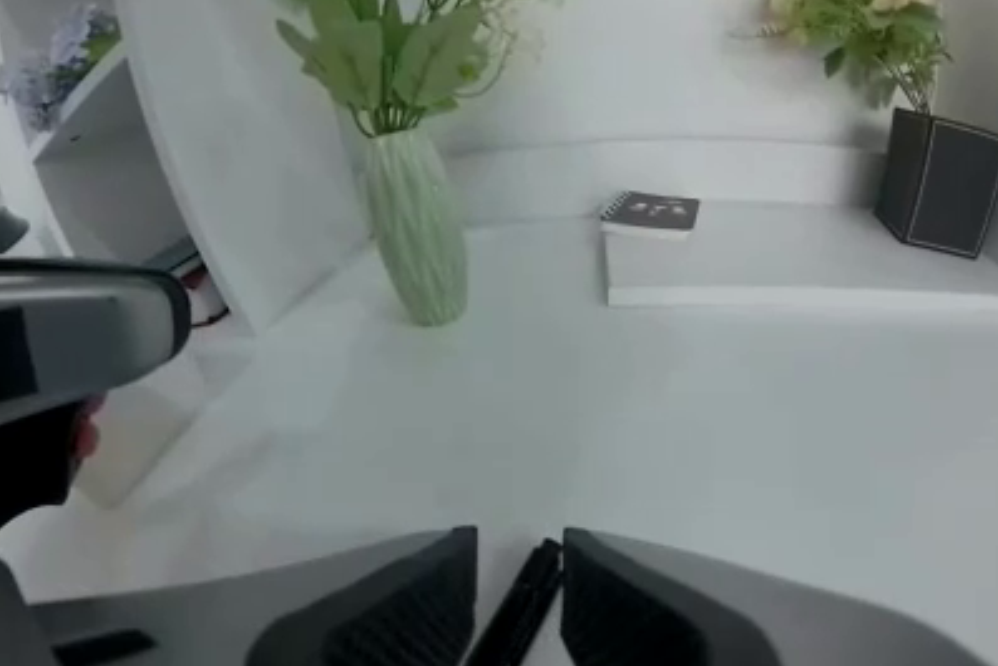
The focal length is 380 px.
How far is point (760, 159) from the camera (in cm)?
34.0
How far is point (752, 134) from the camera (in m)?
0.337
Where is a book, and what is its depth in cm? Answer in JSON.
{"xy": [654, 209], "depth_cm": 33.7}
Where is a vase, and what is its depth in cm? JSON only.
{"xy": [418, 227], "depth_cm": 21.2}
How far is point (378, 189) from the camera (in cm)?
20.1
